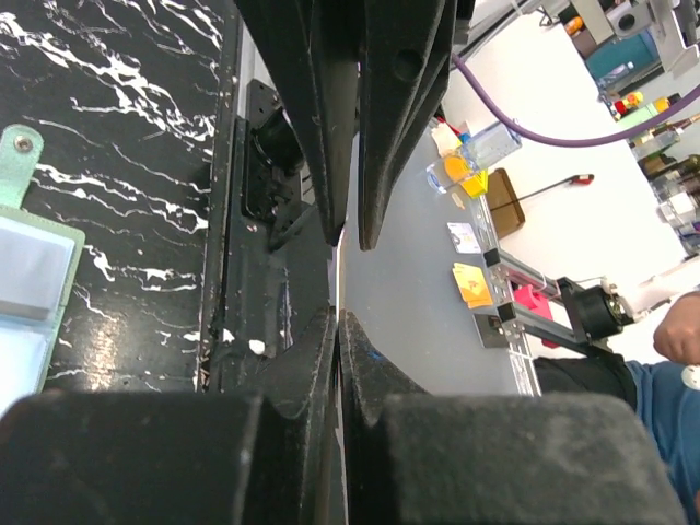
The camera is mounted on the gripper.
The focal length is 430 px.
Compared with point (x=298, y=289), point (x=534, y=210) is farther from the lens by 196 cm.
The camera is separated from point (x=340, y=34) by 14 cm.
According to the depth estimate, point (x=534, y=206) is 239 cm from the camera.
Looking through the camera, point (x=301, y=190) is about 48 cm away.
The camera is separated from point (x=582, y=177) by 221 cm.
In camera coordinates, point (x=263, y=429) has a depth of 4 cm.
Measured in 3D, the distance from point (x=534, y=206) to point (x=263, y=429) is 261 cm.
